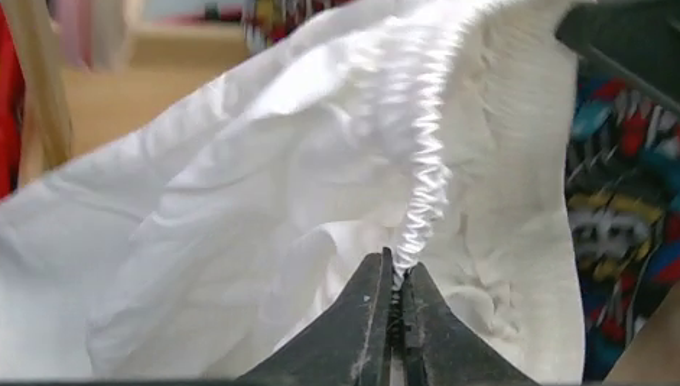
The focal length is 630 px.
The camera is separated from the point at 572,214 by 46 centimetres.
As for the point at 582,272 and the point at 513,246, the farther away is the point at 582,272.
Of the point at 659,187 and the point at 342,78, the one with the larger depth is the point at 659,187.
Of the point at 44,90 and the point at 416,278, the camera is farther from the point at 44,90.
